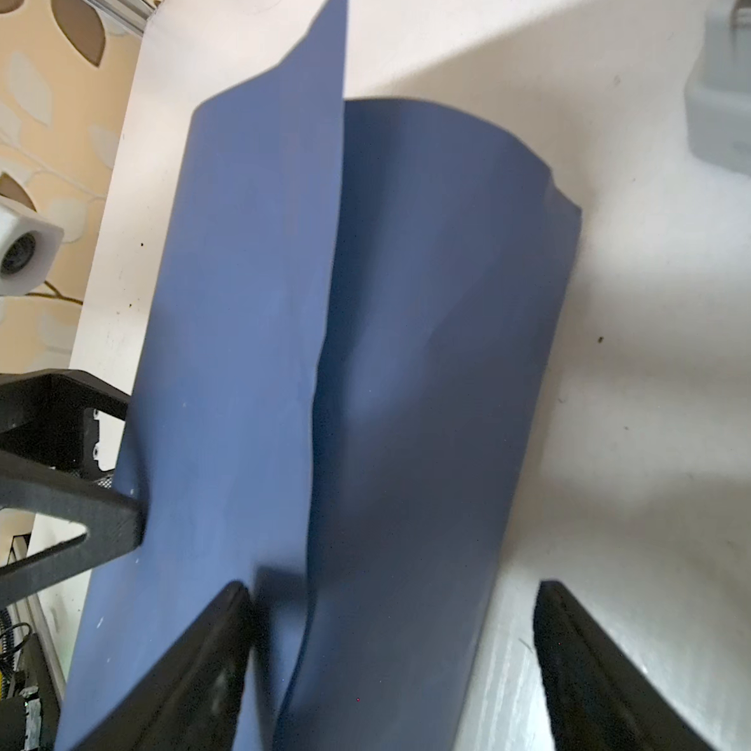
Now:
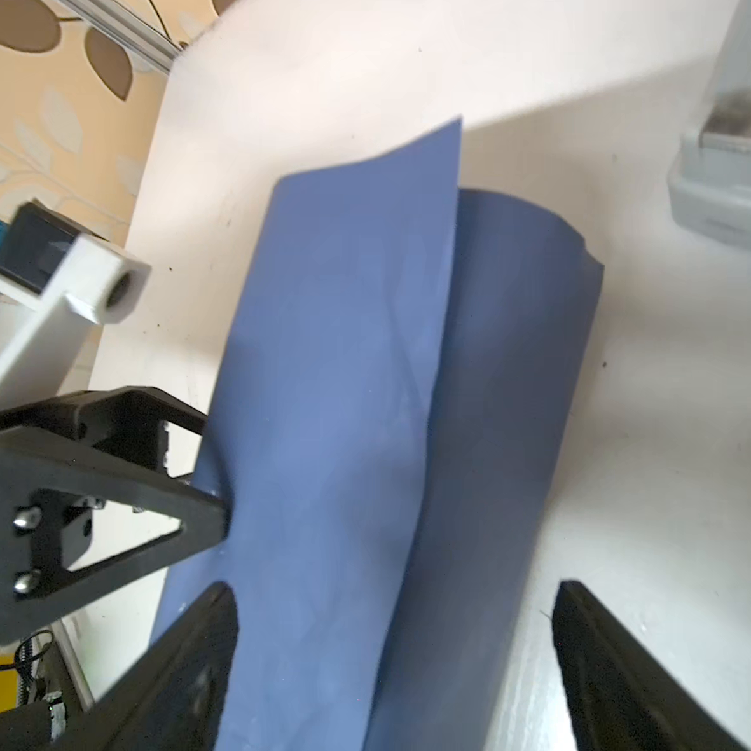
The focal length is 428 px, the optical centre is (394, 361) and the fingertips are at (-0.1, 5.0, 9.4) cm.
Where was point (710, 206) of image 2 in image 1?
[742, 123]
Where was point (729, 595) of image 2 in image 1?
out of view
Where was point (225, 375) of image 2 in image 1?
[147, 351]
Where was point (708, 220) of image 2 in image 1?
[737, 146]
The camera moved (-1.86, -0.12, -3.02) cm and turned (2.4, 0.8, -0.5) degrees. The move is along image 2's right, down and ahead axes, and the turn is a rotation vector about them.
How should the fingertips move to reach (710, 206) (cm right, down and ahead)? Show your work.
In image 1: (742, 123)
Lens distortion: small
With the camera's turn undone = (742, 123) rotated by (-2.4, -0.8, 0.5) degrees = (727, 151)
Parallax in y = 151 - 206 = -55 px
Pixels from centre = 151 - 361 = -210 px
Depth = (focal length * move down - pixels from centre * move ahead) / parallax = (428 * (-0.12) - (-210) * (-3.02)) / (-55) = (-51.36 - 634.2) / (-55) = -685.56 / (-55) = 12.5 cm
Right of the camera ≈ 9.2 cm
Down from the camera ≈ -4.3 cm
From the fingertips = (right, down, depth) - fingertips = (9.2, -4.3, 12.5) - (-0.1, 5.0, 9.4) = (9.3, -9.3, 3.1) cm
Between the fingers? no
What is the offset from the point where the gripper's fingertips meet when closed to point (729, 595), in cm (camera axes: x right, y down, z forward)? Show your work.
In image 1: out of view, so can't triangulate
Depth by eye ≈ 12.3 cm
Right of the camera ≈ 9.6 cm
Down from the camera ≈ 6.3 cm
From the fingertips = (right, down, depth) - fingertips = (9.6, 6.3, 12.3) - (-0.1, 5.0, 9.4) = (9.7, 1.3, 2.9) cm
Between the fingers? no
